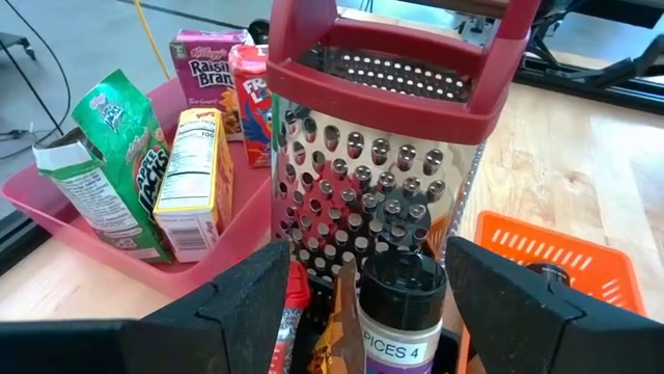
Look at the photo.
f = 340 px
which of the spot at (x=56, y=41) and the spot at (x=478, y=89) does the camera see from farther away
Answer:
The spot at (x=56, y=41)
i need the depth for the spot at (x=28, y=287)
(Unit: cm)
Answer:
27.0 cm
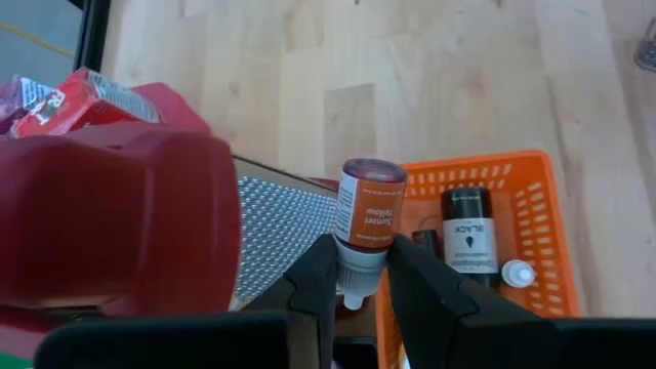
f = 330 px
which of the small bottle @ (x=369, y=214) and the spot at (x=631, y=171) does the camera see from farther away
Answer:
The spot at (x=631, y=171)
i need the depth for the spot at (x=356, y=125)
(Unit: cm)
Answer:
30.4 cm
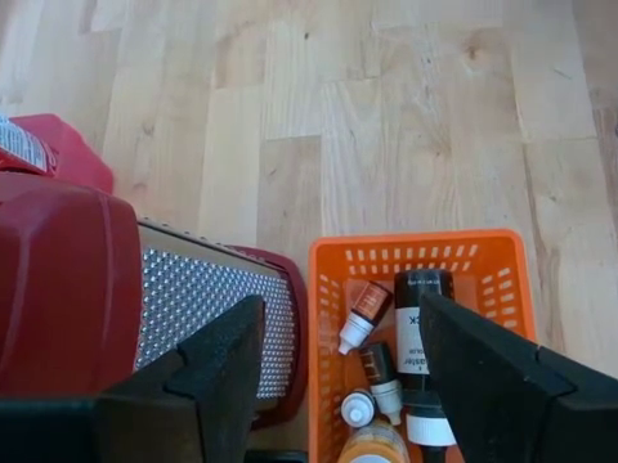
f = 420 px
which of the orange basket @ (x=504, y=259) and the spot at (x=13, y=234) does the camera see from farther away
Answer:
The orange basket @ (x=504, y=259)
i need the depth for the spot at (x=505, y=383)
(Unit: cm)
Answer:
6.8 cm
